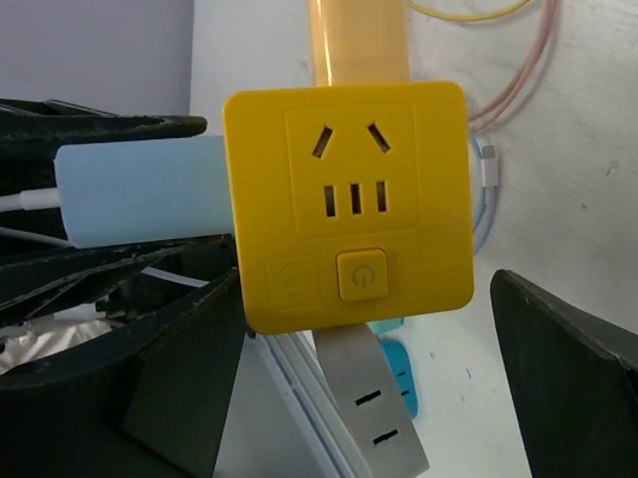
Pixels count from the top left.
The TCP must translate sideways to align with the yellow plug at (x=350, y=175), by 4 millimeters to the left.
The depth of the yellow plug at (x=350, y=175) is 111 millimeters.
